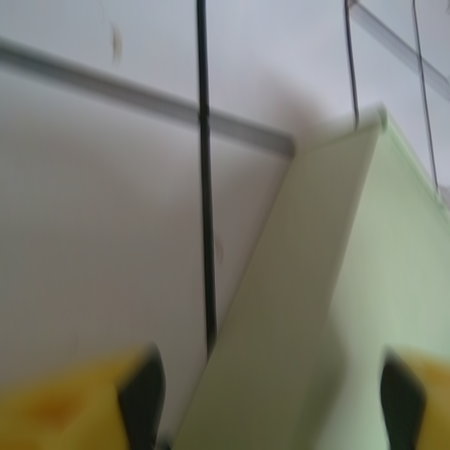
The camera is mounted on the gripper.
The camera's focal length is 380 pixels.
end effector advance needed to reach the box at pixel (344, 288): 19 millimeters
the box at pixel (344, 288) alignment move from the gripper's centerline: right: 20 millimeters / up: 11 millimeters
